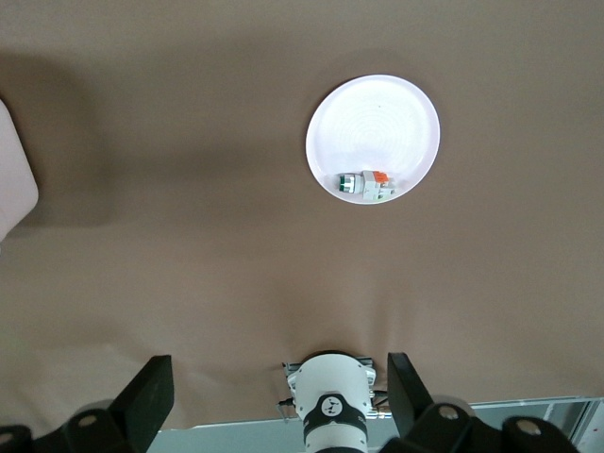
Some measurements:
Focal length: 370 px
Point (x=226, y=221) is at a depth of fifty-nine centimetres.
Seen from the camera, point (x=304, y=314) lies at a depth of seventy centimetres.
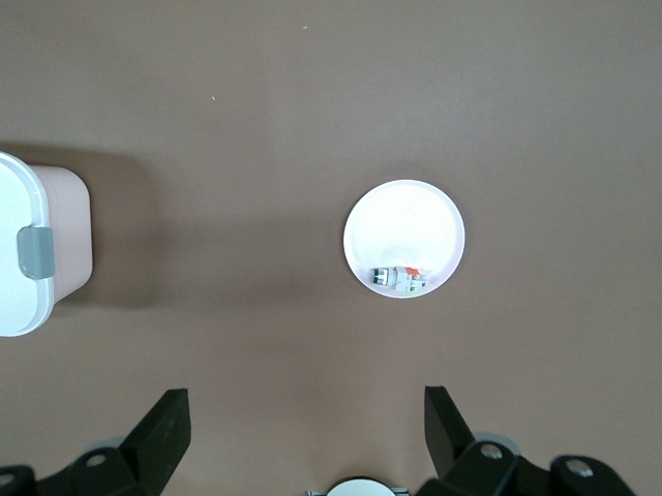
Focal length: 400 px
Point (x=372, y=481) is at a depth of seventy-two centimetres.
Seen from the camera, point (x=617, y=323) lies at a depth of sixty-five centimetres.
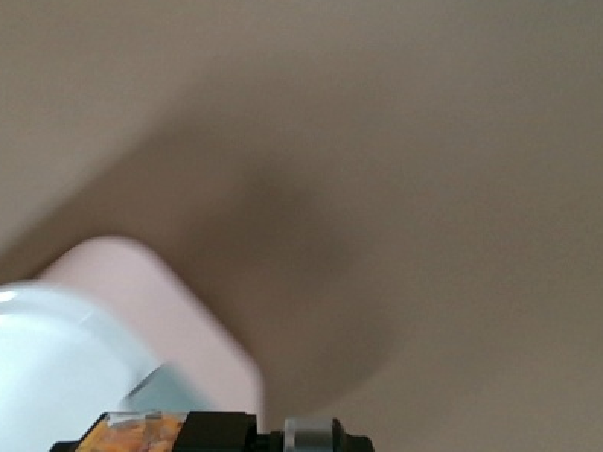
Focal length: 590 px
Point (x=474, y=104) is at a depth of thirty-nine centimetres.
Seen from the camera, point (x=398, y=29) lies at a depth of thirty-eight centimetres.
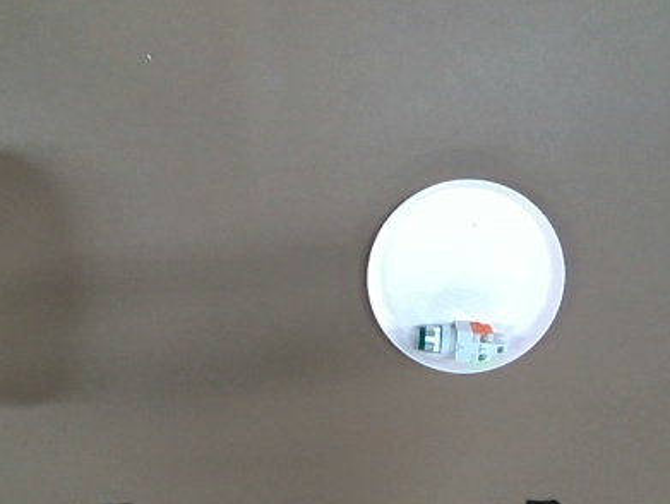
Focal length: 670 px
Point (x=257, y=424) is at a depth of sixty-seven centimetres.
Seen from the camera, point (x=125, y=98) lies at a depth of sixty-three centimetres.
